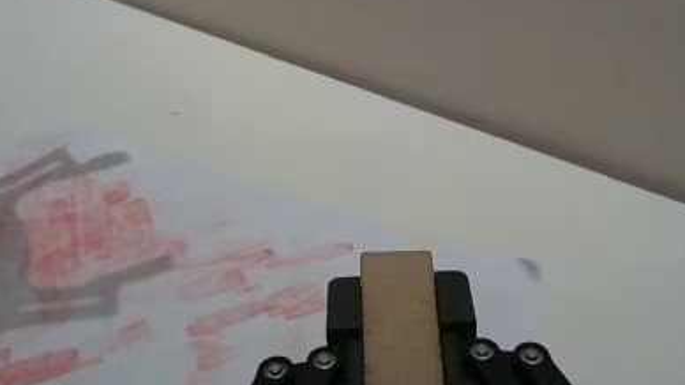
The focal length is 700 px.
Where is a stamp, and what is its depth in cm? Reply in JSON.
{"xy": [399, 345], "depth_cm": 14.8}
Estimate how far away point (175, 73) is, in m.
0.458
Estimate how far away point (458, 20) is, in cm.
40.8
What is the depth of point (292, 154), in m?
0.395
